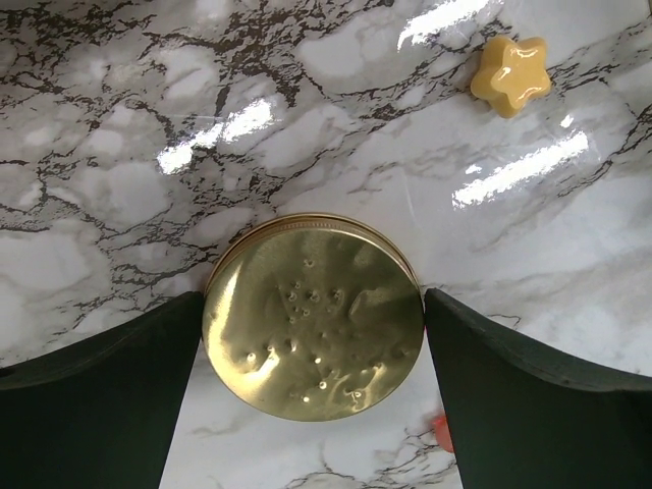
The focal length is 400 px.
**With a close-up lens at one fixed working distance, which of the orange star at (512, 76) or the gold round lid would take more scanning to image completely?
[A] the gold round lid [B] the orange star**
[A] the gold round lid

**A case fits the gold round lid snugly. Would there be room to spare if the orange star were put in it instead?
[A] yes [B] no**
[A] yes

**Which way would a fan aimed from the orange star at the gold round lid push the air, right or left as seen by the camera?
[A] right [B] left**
[B] left

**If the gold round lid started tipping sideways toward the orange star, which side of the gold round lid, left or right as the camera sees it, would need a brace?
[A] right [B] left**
[A] right

